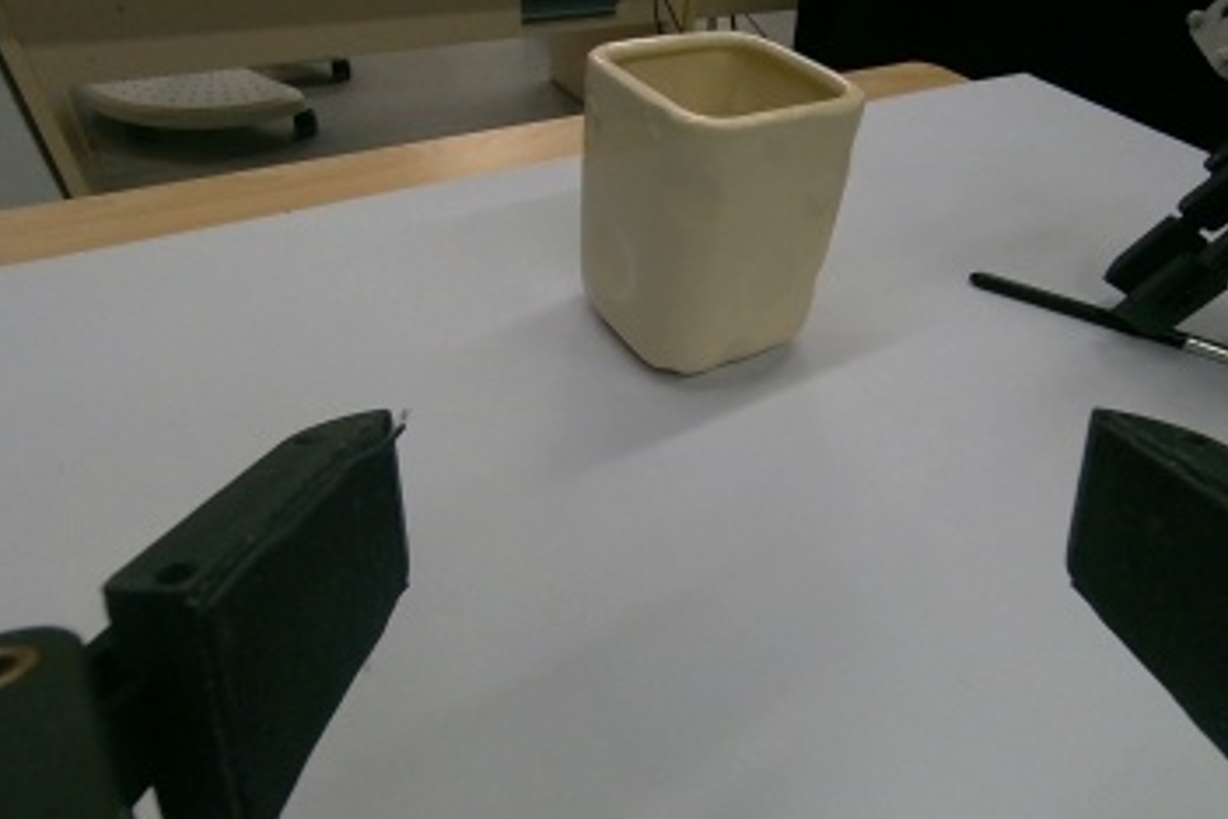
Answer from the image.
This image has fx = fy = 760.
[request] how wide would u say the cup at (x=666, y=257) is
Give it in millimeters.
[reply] approximately 96 millimeters
